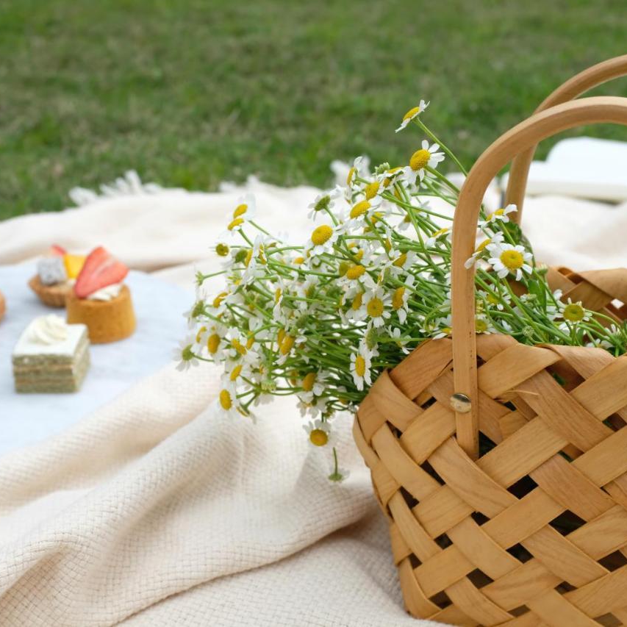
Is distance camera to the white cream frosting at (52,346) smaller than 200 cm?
yep
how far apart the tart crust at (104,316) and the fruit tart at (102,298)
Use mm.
about 14 mm
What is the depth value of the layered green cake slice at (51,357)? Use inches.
about 42.1 in
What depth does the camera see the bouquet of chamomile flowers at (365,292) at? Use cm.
about 81.8 cm
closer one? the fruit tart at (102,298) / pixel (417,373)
pixel (417,373)
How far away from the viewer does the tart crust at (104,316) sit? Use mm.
about 1146 mm
